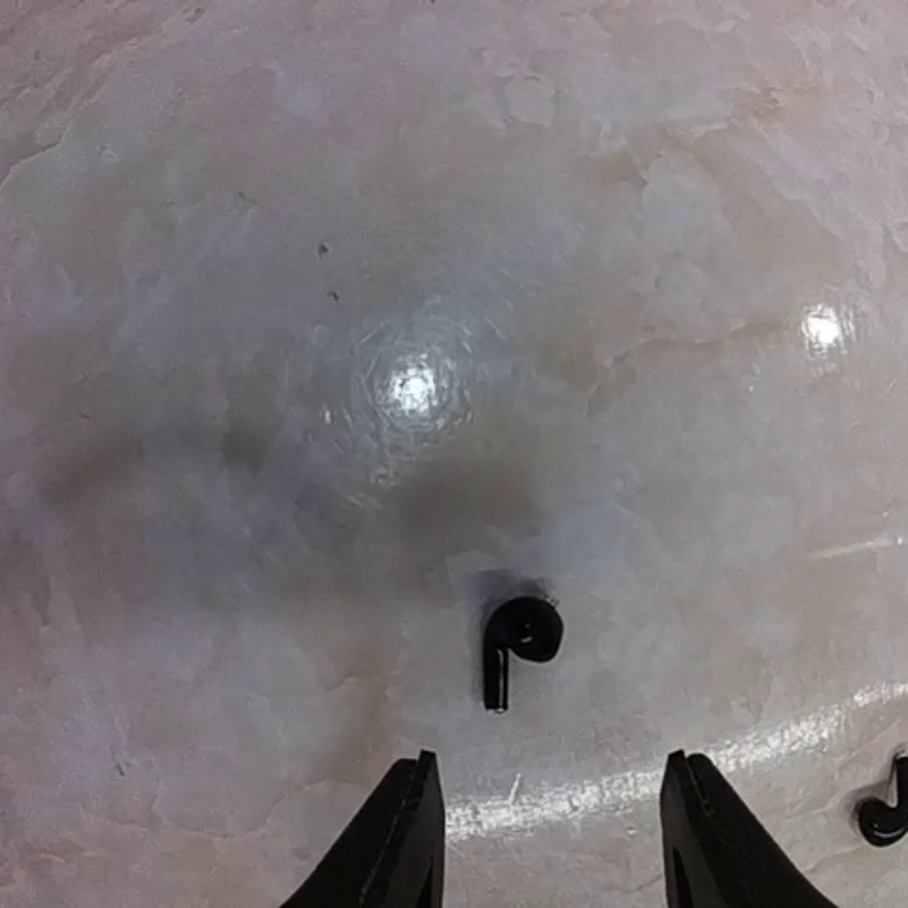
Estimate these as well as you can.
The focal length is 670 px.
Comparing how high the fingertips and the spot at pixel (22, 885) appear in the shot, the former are higher.
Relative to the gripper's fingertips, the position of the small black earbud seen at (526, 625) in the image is higher.
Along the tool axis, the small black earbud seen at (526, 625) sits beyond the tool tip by 60 millimetres.
